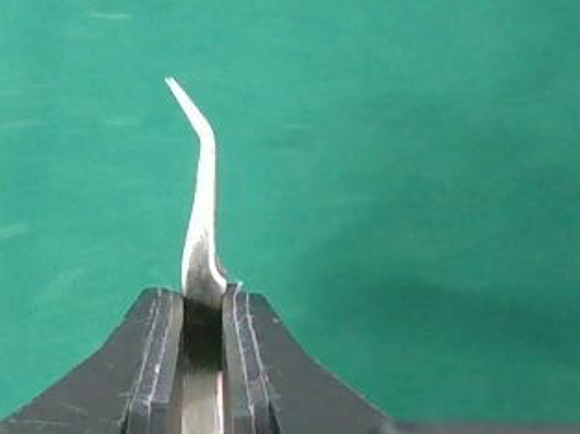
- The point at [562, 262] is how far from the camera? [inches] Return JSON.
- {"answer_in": 8.8}
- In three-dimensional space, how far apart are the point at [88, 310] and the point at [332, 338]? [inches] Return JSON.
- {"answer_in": 3.4}
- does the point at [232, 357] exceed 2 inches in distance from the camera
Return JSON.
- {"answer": true}
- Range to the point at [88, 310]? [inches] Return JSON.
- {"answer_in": 9.8}
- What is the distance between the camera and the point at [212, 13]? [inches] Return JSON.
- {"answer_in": 9.5}
